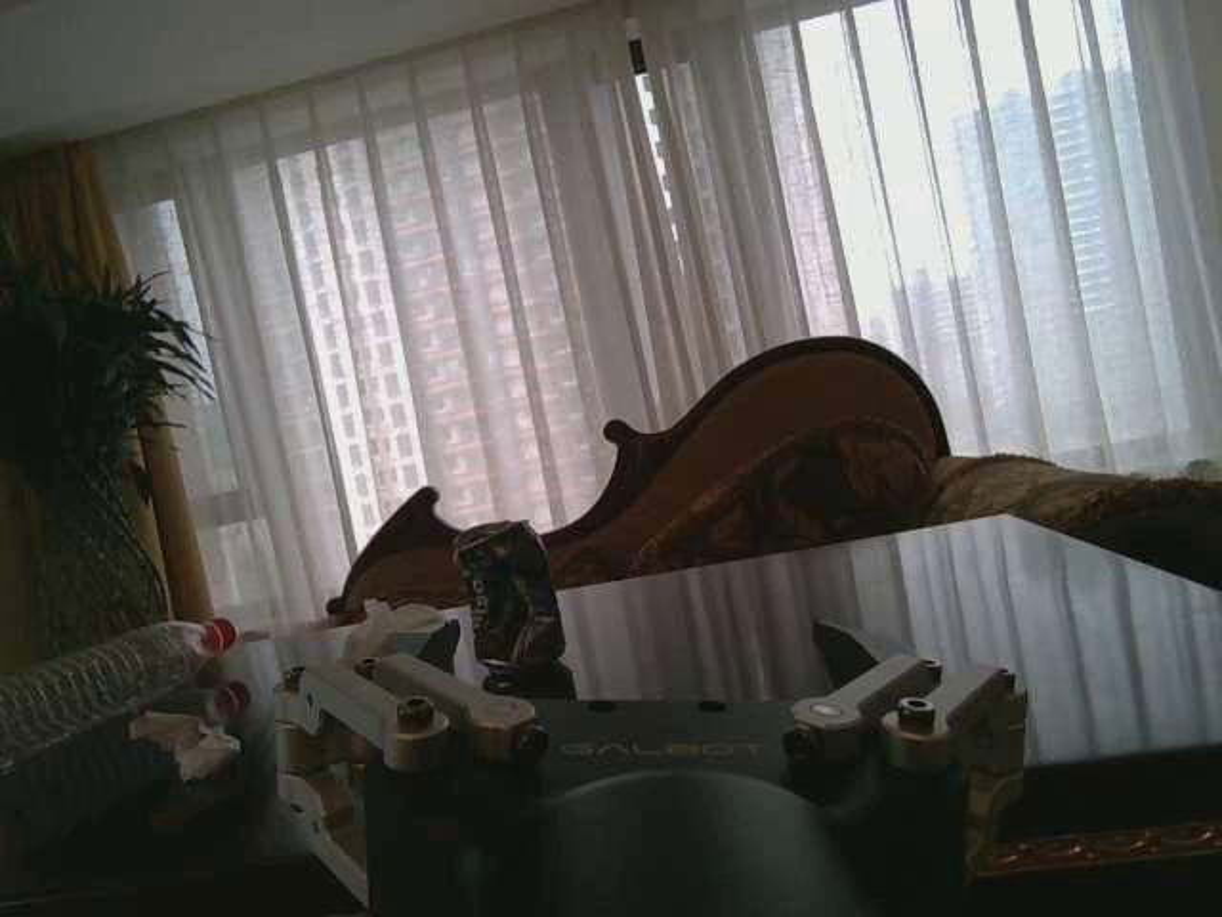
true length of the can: 9 cm
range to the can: 49 cm
